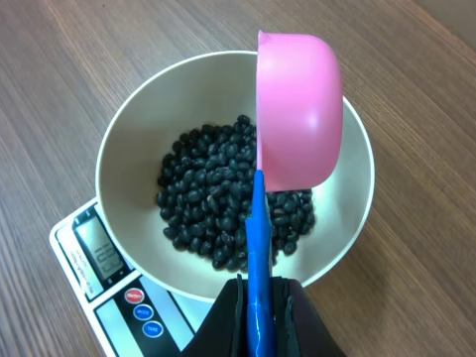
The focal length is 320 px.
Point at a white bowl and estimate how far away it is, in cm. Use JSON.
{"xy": [199, 92], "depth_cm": 24.4}
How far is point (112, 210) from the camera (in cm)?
19.0
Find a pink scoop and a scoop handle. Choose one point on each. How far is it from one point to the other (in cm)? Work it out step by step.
Pink scoop: at (298, 84), depth ≈ 12.5 cm
Scoop handle: at (261, 331), depth ≈ 7.2 cm
Gap across the image ≈ 7.2 cm
Depth gap = 12.5 - 7.2 = 5.3 cm
Total distance = √(gap across the image² + depth gap²) = √(7.2² + 5.3²) = 8.9 cm
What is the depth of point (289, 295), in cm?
7.9
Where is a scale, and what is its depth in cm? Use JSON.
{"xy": [144, 318], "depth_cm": 23.6}
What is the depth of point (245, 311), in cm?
8.1
